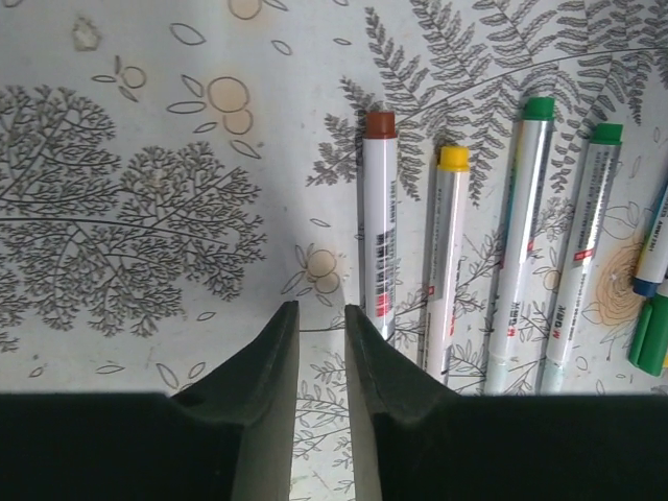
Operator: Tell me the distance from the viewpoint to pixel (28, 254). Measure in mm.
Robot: 120
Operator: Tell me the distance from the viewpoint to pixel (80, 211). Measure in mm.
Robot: 121
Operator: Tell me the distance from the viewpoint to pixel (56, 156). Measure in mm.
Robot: 115
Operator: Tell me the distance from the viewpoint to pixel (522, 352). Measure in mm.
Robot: 196
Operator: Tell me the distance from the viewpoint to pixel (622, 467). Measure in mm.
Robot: 32
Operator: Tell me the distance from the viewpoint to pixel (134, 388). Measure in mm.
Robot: 141
